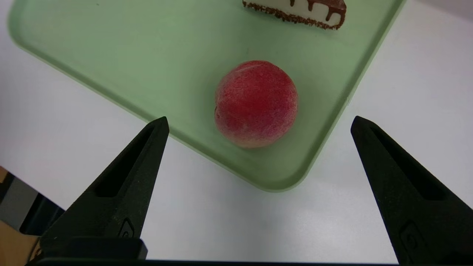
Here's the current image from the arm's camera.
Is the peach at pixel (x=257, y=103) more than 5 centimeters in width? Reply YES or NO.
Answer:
YES
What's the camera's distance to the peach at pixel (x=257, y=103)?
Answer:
It's roughly 0.170 meters from the lens.
